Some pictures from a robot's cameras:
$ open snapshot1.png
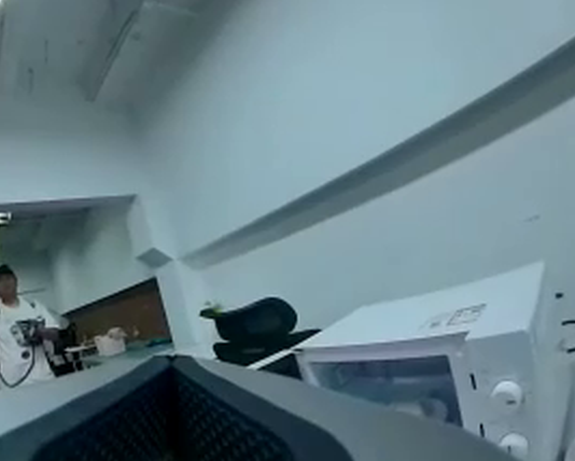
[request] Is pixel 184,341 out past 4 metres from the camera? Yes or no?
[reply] no
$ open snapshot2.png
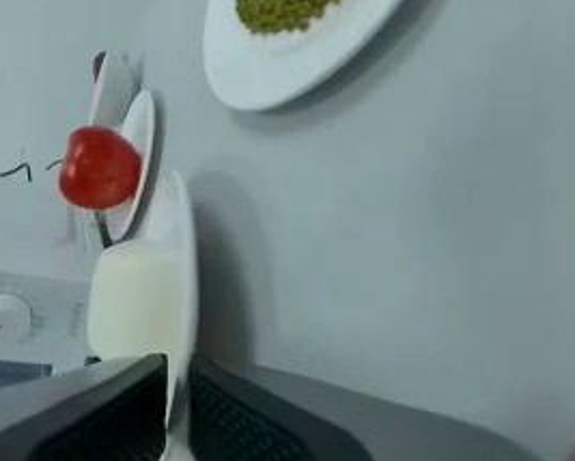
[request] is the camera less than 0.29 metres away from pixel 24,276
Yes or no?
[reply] yes
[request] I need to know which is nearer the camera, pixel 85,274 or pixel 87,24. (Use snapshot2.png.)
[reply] pixel 85,274
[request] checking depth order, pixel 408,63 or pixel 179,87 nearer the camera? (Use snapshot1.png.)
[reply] pixel 408,63
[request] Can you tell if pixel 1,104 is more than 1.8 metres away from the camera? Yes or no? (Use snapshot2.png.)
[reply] no
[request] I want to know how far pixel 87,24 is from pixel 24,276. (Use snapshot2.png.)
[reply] 1.28 metres
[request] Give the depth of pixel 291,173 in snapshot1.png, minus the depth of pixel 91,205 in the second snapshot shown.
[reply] 1.56 metres
